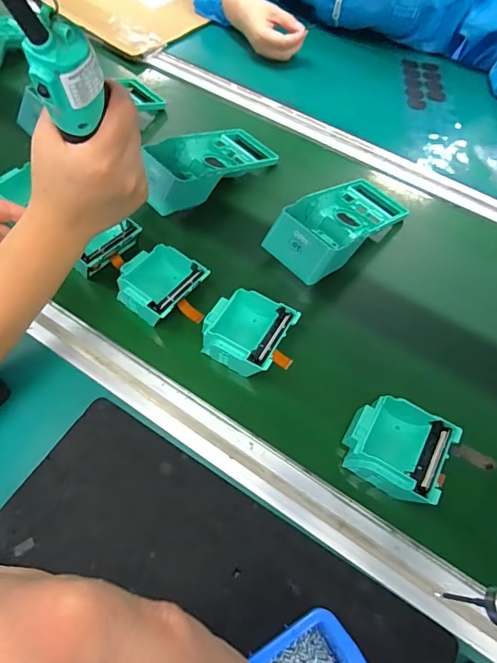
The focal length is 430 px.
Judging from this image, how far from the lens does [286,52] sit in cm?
66.6

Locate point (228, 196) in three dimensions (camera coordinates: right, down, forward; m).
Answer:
(-0.025, -0.175, 0.553)

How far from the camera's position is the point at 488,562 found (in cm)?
35.1

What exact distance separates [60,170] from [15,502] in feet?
0.870

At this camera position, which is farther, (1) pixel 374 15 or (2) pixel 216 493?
(1) pixel 374 15

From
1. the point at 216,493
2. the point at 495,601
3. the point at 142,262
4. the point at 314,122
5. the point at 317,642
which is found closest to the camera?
the point at 495,601

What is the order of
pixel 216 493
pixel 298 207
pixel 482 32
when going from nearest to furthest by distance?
pixel 216 493, pixel 298 207, pixel 482 32

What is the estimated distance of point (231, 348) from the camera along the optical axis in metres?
0.399

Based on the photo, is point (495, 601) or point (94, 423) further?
point (94, 423)

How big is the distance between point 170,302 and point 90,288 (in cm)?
10.6

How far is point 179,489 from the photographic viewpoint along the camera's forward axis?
1.165 ft

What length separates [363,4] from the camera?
2.285 feet

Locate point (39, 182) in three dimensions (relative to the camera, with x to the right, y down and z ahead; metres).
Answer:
(-0.160, -0.114, 0.327)

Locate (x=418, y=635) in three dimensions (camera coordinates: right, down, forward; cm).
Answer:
(12.6, 22.6, 31.7)

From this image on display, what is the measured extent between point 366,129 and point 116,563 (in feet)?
2.101

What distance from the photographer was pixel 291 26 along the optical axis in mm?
655

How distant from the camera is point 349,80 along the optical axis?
2.289 ft

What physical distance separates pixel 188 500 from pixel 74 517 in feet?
0.300

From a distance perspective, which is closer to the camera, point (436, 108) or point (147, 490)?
point (147, 490)

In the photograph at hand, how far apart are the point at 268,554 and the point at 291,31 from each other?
71.3 centimetres

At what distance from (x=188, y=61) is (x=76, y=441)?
63.1 centimetres

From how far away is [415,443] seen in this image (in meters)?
0.379

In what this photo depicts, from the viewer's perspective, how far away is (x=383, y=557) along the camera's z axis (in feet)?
1.136
